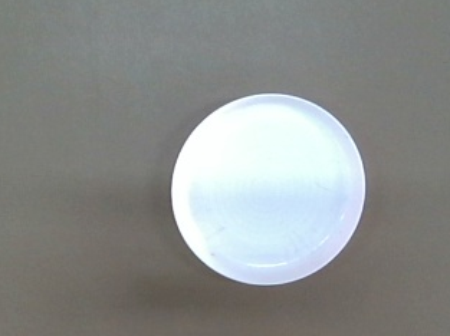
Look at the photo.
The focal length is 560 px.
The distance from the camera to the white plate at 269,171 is 21 in.
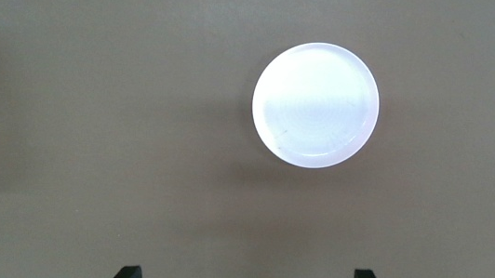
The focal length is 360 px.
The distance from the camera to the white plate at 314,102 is 21 in.
